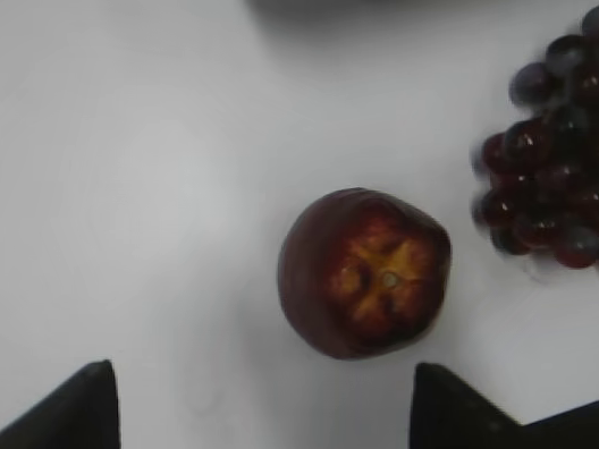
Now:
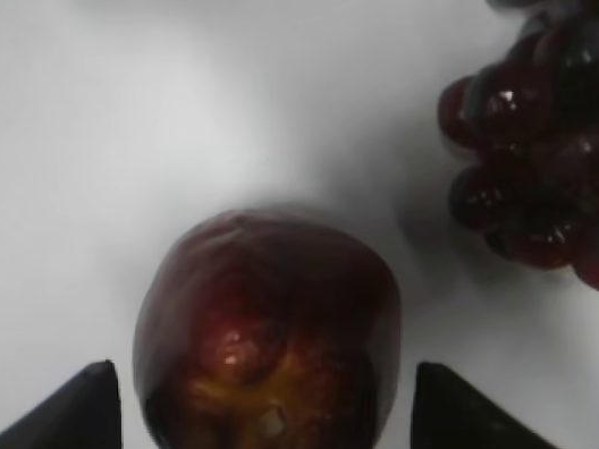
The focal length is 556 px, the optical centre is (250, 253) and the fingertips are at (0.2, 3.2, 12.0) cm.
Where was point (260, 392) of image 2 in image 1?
[386, 261]
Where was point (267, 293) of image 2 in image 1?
[395, 209]
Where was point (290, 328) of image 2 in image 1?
[409, 226]
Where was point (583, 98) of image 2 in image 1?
[568, 145]
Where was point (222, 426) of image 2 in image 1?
[366, 273]
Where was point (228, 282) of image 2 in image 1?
[372, 202]
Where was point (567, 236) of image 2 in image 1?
[554, 224]
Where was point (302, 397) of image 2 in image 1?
[411, 265]
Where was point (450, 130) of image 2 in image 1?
[489, 161]
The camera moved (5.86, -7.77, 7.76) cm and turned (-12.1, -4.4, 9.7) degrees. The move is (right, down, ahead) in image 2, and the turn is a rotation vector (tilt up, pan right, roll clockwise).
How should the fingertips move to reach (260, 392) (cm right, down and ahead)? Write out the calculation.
In image 1: (386, 261)
Lens distortion: small
Corrected for the turn = (386, 261) rotated by (12.1, 4.4, -9.7) degrees = (425, 113)
Disparity in y = 113 - 392 = -279 px
Pixels from centre = 113 - 253 = -140 px
Depth = (focal length * move down - pixels from centre * move ahead) / disparity = (556 * (-7.77) - (-140) * 7.76) / (-279) = (-4320.12 - (-1086.4)) / (-279) = -3233.72 / (-279) = 11.6 cm
Right of the camera = (x - centre x) * depth / focal length = (260 - 250) * 11.6 / 556 = 0.2 cm
Down from the camera = (y - centre y) * depth / focal length = (392 - 253) * 11.6 / 556 = 2.9 cm
Offset = (right, down, depth) - fingertips = (0.2, 2.9, 11.6) - (0.2, 3.2, 12.0) = (0.0, -0.3, -0.4) cm
Would the fingertips close on that exact spot? yes
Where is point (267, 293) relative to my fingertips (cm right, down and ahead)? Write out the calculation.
In image 1: (395, 209)
Lens distortion: small
Corrected for the turn = (395, 209) rotated by (12.1, 4.4, -9.7) degrees = (429, 55)
Disparity in y = 55 - 293 = -238 px
Pixels from centre = 55 - 253 = -198 px
Depth = (focal length * move down - pixels from centre * move ahead) / disparity = (556 * (-7.77) - (-198) * 7.76) / (-238) = (-4320.12 - (-1536.48)) / (-238) = -2783.64 / (-238) = 11.7 cm
Right of the camera = (x - centre x) * depth / focal length = (267 - 250) * 11.7 / 556 = 0.4 cm
Down from the camera = (y - centre y) * depth / focal length = (293 - 253) * 11.7 / 556 = 0.8 cm
Offset = (right, down, depth) - fingertips = (0.4, 0.8, 11.7) - (0.2, 3.2, 12.0) = (0.2, -2.4, -0.3) cm
Would the fingertips close on that exact spot? no
